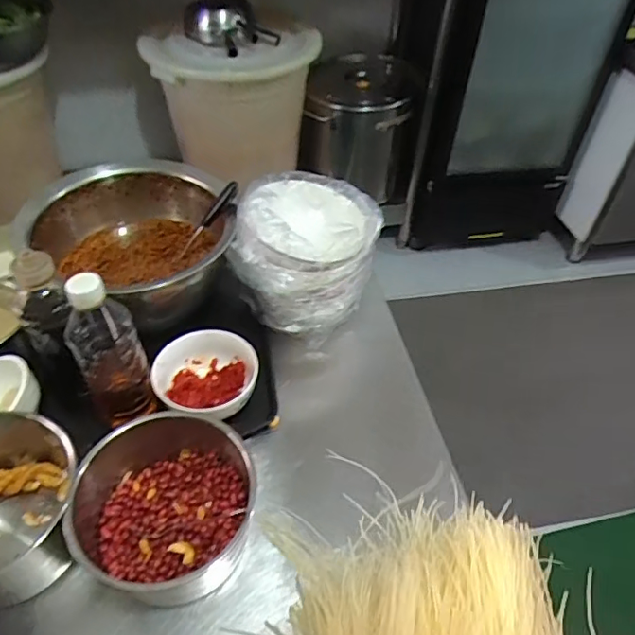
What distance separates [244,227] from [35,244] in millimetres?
307

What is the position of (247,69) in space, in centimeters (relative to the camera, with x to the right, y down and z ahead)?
(-19.7, -69.8, 150.8)

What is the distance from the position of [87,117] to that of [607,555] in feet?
6.573

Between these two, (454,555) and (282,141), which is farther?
(282,141)

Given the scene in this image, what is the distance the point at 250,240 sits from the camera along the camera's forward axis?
2.204ft

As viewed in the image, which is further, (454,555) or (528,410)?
(528,410)

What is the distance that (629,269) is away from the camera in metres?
1.918

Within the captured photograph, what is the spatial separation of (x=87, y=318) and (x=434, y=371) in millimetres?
1537

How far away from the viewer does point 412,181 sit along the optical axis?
180.2cm

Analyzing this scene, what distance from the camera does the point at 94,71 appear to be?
163.9 centimetres

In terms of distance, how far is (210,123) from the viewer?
158.6 centimetres

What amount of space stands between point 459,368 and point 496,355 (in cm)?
14.5

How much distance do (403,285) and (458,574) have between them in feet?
4.835

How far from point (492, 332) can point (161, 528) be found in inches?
62.49

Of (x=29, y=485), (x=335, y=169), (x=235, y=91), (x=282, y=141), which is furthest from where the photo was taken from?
(x=335, y=169)

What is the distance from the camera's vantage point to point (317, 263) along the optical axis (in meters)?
0.668

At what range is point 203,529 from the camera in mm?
549

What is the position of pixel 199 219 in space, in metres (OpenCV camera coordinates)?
(-0.183, -0.152, 0.829)

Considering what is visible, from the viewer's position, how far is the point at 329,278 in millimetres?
681

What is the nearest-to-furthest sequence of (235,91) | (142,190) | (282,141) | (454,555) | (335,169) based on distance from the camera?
1. (454,555)
2. (142,190)
3. (235,91)
4. (282,141)
5. (335,169)

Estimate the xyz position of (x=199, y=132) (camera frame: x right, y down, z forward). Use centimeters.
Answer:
(-36.6, -57.2, 165.9)

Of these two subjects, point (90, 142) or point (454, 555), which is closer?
point (454, 555)

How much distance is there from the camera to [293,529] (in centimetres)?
58.5
